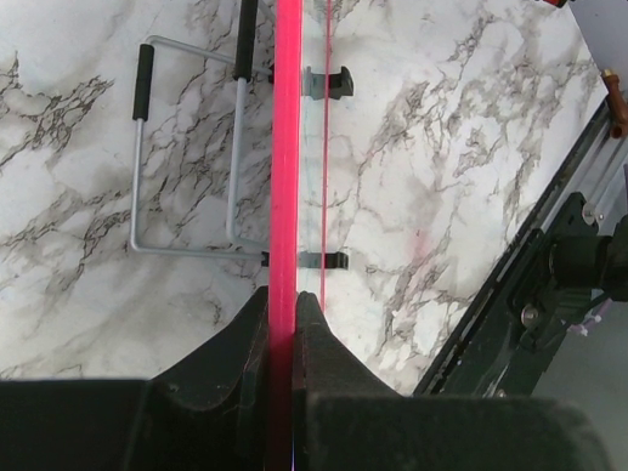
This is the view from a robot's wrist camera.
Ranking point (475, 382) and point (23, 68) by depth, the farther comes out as point (475, 382).
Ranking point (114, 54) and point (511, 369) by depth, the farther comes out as point (511, 369).
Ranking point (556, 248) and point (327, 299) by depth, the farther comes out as point (556, 248).
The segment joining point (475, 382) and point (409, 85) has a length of 32 cm.
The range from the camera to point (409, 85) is 48 cm.
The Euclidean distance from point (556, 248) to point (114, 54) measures 51 cm.
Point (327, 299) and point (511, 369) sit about 27 cm from each other.
